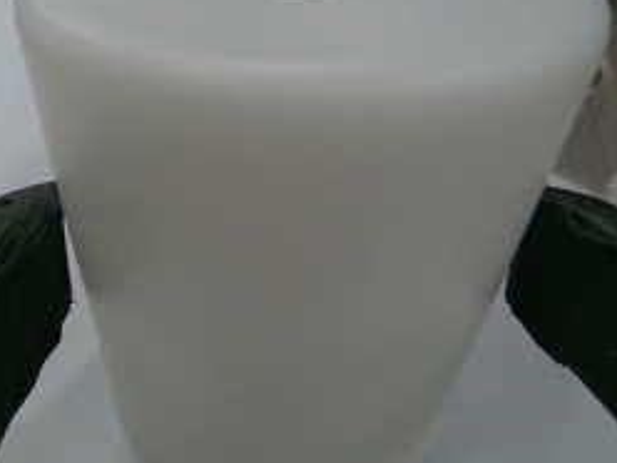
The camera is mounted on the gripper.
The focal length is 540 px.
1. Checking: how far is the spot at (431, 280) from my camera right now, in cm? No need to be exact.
7 cm.
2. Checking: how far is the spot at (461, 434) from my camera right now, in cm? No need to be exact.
16 cm.
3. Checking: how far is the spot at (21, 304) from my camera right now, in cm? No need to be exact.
8 cm.
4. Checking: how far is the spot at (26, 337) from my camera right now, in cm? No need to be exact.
8 cm.
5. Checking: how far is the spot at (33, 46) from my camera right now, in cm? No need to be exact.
6 cm.
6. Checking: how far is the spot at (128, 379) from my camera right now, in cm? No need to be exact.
9 cm.
